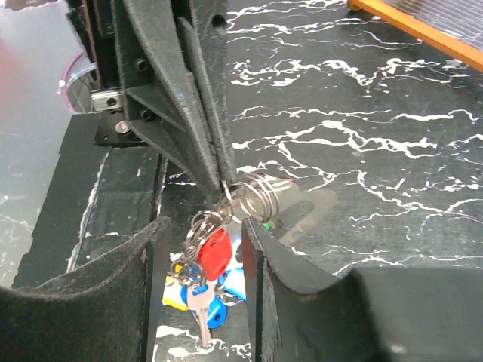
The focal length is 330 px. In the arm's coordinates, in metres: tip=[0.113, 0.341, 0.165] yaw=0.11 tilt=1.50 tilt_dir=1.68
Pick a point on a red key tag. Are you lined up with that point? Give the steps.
Red key tag: pixel (215, 253)
Where the gripper would land, going straight down: (207, 235)
Gap right in the image ≈ 0.002 m
Gap up in the image ≈ -0.005 m
Image right, in the arm's axes = (cos(yaw), sin(yaw)) = (cos(0.11), sin(0.11)) = (0.994, 0.110)
Image up, in the arm's axes = (-sin(yaw), cos(yaw)) = (-0.110, 0.994)
Move = gap right · image right + gap up · image up = 0.002 · (0.994, 0.110) + (-0.005) · (-0.110, 0.994) = (0.003, -0.005) m
Goal = tip + move = (0.113, 0.341) + (0.003, -0.005) = (0.116, 0.336) m
Length of the move = √(0.003² + (-0.005)²) = 0.006 m
Lined up (within 0.02 m)? 0.006 < 0.02, so yes
